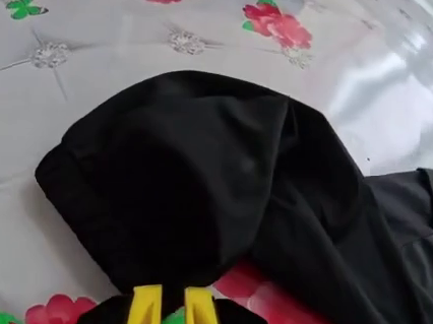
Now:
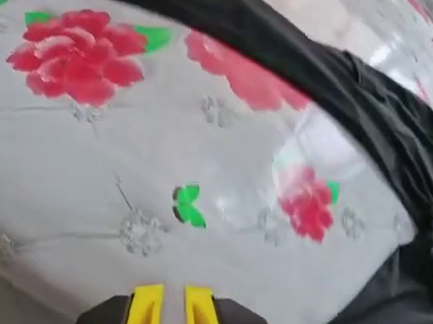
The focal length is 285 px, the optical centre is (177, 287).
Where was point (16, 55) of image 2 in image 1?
out of view
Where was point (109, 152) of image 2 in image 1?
out of view
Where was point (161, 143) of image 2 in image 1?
out of view
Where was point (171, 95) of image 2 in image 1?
out of view
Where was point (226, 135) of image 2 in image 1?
out of view
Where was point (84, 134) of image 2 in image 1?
out of view
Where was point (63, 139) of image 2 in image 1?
out of view
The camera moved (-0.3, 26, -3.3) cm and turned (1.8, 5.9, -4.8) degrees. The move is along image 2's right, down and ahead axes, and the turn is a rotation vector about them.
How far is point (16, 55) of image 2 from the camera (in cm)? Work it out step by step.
Match in image 1: out of view, so can't triangulate
Estimated depth ≈ 16.6 cm
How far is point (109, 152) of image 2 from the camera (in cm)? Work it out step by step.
Match in image 1: out of view, so can't triangulate
Estimated depth ≈ 18.7 cm
